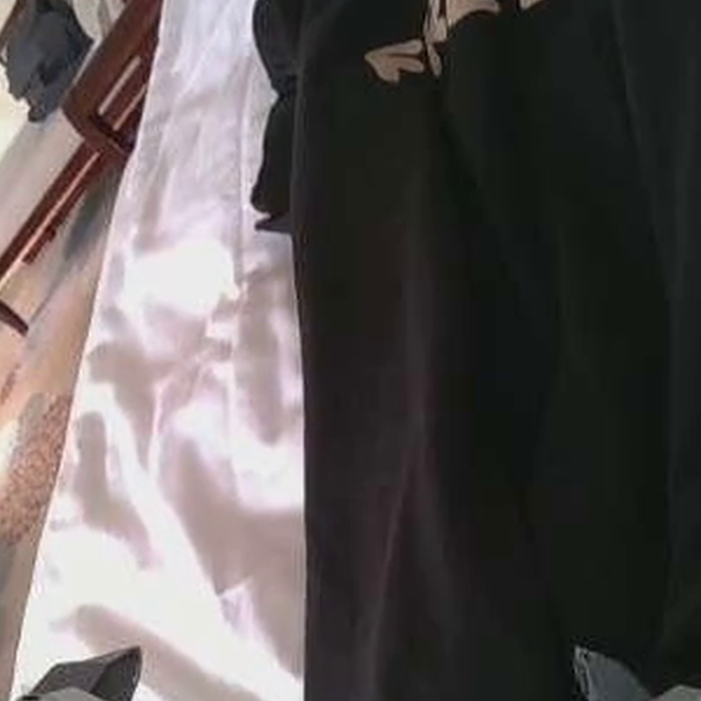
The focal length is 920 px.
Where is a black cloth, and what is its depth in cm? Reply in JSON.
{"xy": [568, 169], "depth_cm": 36.6}
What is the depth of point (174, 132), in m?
0.89
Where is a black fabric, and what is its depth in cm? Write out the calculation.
Pixel: (50, 45)
Edges: (17, 96), (69, 7)
Size in pixels = √((69 - 17)² + (96 - 7)²) = 103 px
Actual size ≈ 38.6 cm
Depth = focal length × actual size / size in pixels = 920 × 38.6 / 103 = 344.8 cm
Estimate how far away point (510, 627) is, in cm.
26.7
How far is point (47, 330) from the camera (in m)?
3.78
